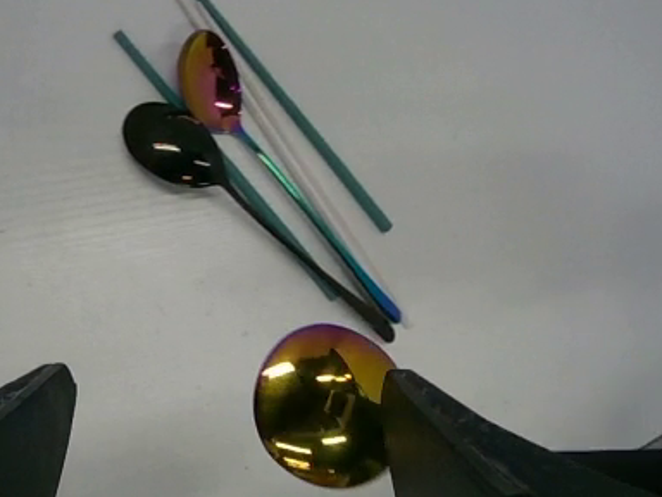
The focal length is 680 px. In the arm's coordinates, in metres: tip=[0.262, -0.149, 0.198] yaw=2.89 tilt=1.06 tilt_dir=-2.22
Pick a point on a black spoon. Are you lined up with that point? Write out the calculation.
Black spoon: pixel (168, 142)
Spot straight below the gripper: (6, 358)
Gap right in the image ~ 0.069 m
Gap up in the image ~ 0.105 m
Image right, in the arm's axes = (cos(yaw), sin(yaw)) = (cos(2.89), sin(2.89)) = (-0.969, 0.249)
Image up, in the arm's axes = (-sin(yaw), cos(yaw)) = (-0.249, -0.969)
Move = gap right * image right + gap up * image up = 0.069 * (-0.969, 0.249) + 0.105 * (-0.249, -0.969) = (-0.093, -0.085) m
Target = tip + move = (0.262, -0.149) + (-0.093, -0.085) = (0.169, -0.234) m
Length of the move = sqrt((-0.093)**2 + (-0.085)**2) = 0.126 m
Lined up (within 0.02 m)? 0.126 >= 0.02, so no
